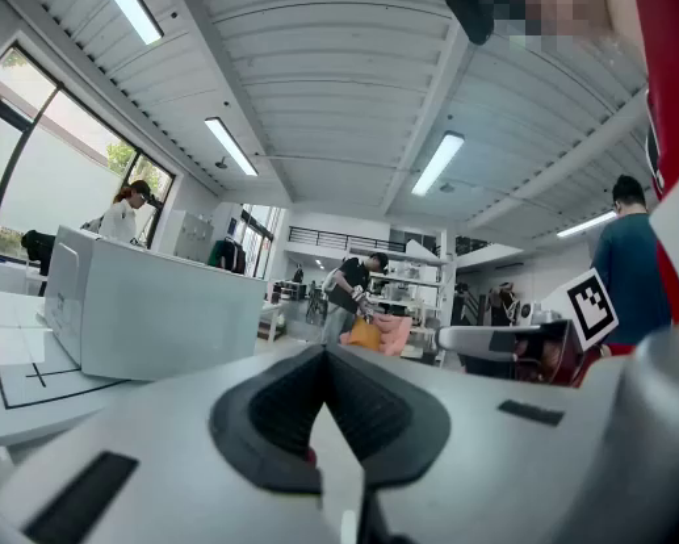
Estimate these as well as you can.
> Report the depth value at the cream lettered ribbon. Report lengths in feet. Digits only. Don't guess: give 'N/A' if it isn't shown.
N/A
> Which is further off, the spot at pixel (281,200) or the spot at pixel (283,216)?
spot at pixel (283,216)
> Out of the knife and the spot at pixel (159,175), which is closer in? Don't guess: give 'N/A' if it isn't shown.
N/A
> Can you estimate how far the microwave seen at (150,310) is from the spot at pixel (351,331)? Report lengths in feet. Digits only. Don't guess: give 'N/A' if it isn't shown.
6.7
